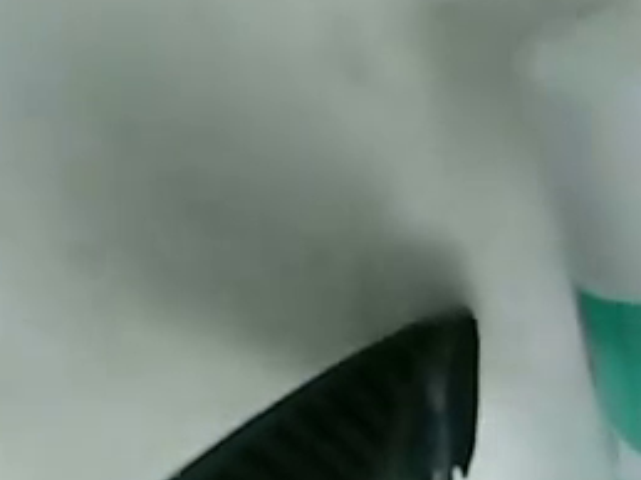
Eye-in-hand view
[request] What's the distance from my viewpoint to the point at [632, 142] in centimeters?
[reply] 11.1 centimetres
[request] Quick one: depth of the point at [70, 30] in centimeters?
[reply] 11.5 centimetres
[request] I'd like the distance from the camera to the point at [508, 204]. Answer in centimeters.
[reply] 12.8 centimetres
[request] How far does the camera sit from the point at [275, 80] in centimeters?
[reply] 11.9 centimetres
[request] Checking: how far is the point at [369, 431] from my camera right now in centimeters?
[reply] 10.8 centimetres
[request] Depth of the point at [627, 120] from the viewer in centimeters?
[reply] 11.0 centimetres
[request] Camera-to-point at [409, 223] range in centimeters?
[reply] 12.8 centimetres
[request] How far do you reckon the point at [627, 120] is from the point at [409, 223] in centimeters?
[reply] 3.0 centimetres
